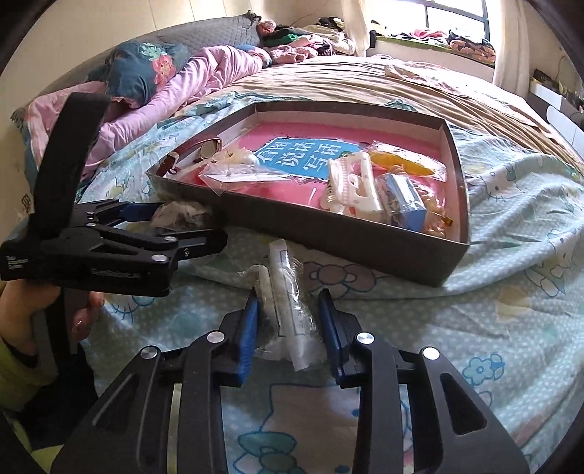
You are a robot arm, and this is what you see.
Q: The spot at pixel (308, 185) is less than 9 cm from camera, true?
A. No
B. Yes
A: A.
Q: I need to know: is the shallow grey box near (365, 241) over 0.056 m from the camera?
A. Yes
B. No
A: A.
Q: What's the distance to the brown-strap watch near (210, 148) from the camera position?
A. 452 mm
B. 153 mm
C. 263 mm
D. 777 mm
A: C.
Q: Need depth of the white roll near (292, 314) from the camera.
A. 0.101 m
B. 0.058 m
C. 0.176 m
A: A.
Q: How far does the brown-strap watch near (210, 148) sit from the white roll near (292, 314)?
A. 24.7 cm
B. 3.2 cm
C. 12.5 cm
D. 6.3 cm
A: A.
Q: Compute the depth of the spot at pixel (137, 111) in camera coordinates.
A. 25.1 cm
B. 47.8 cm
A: B.
